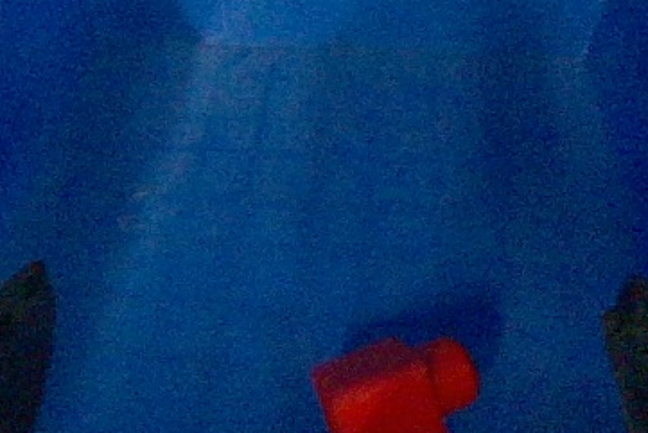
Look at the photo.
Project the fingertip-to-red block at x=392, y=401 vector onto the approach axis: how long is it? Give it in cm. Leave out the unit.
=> 9.6
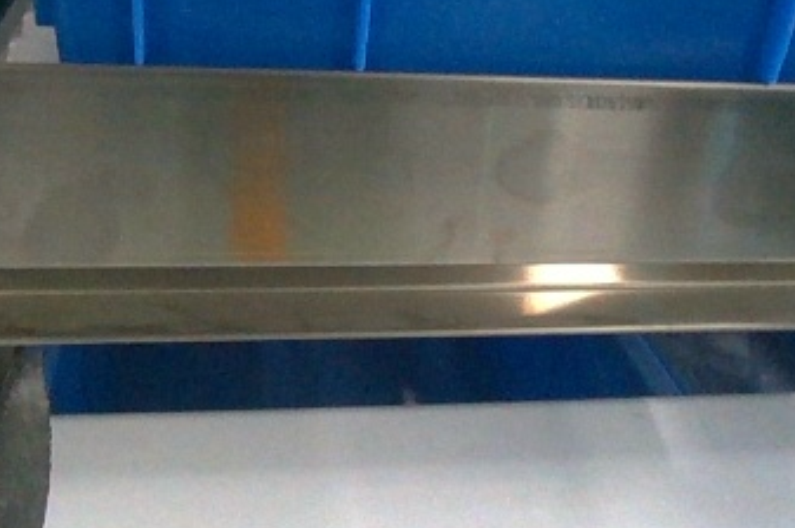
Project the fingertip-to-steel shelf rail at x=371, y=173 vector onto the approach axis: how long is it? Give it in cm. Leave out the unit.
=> 19.8
